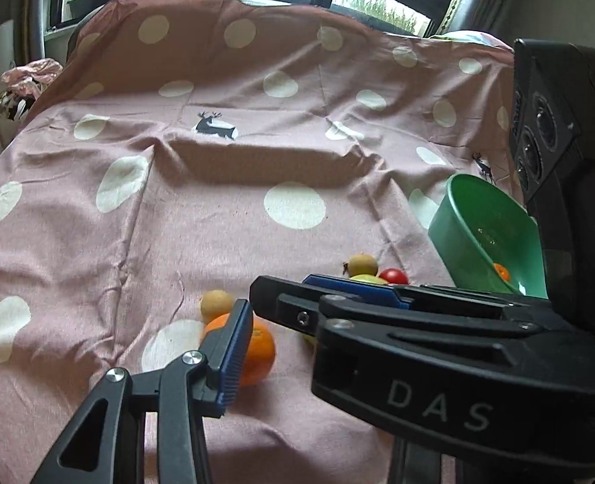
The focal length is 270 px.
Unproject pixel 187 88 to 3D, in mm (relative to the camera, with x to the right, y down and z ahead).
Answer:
(-206, -284, 410)

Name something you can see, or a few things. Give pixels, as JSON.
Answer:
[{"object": "small orange fruit", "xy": [501, 272]}, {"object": "green bowl", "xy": [478, 233]}]

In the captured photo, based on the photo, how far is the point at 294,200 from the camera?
0.288 metres

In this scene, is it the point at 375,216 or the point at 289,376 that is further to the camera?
the point at 375,216

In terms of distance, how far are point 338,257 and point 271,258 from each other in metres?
0.063

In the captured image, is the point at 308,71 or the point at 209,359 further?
the point at 308,71

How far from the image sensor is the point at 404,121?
20.05 inches

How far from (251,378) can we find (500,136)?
74.0 centimetres

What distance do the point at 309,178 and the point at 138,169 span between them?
0.622 feet

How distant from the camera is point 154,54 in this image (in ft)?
1.265

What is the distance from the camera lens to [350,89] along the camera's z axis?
19.21 inches

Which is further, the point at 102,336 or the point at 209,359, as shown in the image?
the point at 102,336

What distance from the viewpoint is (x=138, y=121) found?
0.290 metres

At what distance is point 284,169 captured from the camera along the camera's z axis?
301 millimetres

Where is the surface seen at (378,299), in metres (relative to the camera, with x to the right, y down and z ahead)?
(0.037, 0.026, 0.116)

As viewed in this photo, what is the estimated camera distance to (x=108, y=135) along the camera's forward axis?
27.7cm

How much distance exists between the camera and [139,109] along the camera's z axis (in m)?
0.340

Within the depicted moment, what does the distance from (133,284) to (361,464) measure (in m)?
0.188
